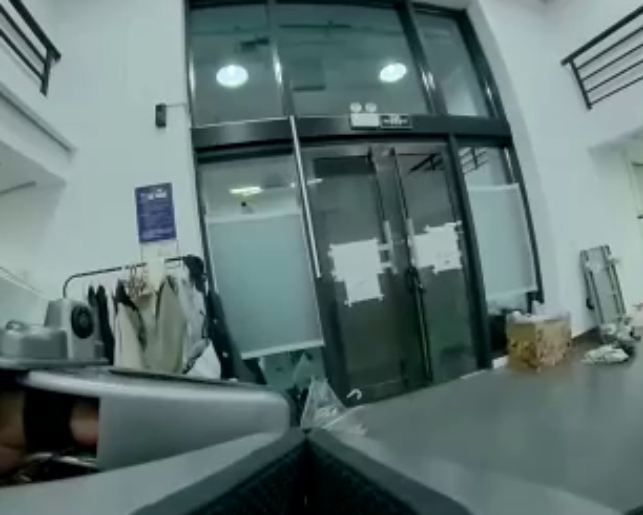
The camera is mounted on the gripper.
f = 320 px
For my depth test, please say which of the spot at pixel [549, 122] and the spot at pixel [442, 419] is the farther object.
The spot at pixel [549, 122].

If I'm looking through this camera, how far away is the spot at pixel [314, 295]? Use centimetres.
292 centimetres.

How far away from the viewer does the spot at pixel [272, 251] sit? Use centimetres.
287 centimetres.

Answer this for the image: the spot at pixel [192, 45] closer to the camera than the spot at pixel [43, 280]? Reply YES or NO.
NO.

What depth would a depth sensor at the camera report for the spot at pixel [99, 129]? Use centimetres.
231 centimetres.

